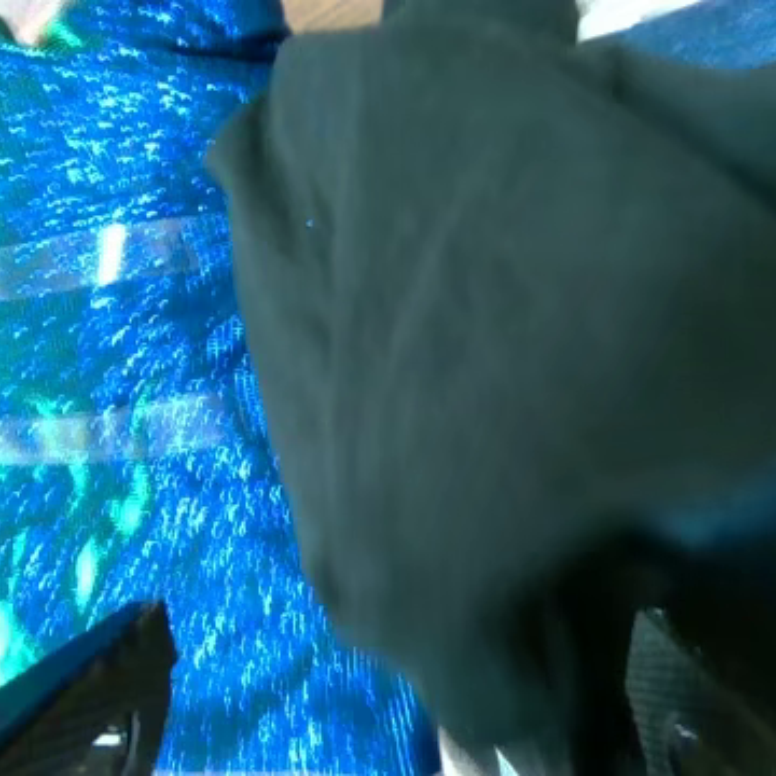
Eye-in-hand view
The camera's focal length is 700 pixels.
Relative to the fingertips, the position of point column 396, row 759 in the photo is lower.
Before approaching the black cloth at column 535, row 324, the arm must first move 2.0 cm right and 3.7 cm up.
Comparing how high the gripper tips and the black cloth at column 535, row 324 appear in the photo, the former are lower.
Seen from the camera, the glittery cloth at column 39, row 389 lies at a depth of 18.1 cm.
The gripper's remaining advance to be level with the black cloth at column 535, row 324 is 2.3 cm.
